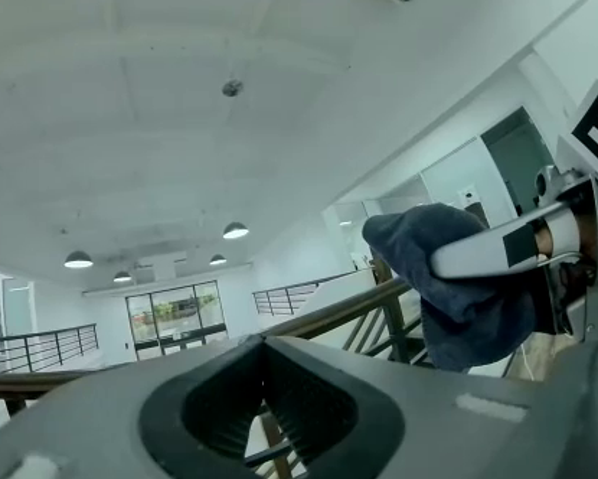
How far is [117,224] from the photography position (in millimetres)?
4095

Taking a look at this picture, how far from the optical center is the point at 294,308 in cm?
551.2

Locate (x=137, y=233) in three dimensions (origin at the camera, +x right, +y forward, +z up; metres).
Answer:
(-4.219, 4.778, 0.138)

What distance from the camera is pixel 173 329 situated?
6754mm

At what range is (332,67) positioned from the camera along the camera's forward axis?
2.46m

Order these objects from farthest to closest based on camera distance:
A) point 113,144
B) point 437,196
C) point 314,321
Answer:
1. point 437,196
2. point 113,144
3. point 314,321

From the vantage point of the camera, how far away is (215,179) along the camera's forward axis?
421.9 centimetres

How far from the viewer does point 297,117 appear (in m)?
3.40

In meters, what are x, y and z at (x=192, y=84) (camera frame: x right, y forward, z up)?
(-1.242, 2.103, 1.920)

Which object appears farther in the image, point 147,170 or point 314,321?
point 147,170

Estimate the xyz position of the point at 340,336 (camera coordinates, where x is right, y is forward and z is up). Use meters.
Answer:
(0.498, 2.426, -1.108)

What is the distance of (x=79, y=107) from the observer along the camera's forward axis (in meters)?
1.56

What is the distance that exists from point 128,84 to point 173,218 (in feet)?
11.79

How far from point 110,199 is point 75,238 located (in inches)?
77.44

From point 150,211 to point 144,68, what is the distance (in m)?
3.44

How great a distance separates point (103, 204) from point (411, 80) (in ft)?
17.88

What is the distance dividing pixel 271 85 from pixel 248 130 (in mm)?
906

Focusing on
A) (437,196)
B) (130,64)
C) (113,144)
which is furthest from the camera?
(437,196)

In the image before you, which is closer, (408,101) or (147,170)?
(408,101)

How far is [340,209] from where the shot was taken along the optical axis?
477.8cm

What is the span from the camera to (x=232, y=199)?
5.25 metres

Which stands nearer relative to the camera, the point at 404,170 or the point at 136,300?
the point at 404,170

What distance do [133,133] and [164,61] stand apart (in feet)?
4.14
